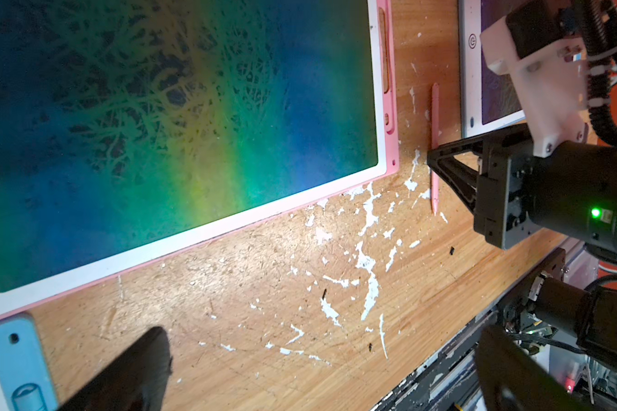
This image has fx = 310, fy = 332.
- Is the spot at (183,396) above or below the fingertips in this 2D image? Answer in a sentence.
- The spot at (183,396) appears below the fingertips in the 2D image.
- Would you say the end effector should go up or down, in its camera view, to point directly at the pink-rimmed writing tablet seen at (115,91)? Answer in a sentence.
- It has to go up to point at the pink-rimmed writing tablet seen at (115,91).
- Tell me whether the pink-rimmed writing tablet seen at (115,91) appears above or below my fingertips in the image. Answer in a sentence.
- The pink-rimmed writing tablet seen at (115,91) appears above the fingertips in the image.
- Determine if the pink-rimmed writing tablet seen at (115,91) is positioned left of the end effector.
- Yes
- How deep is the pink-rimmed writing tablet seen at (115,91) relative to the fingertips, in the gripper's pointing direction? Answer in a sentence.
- It's 89 millimetres.
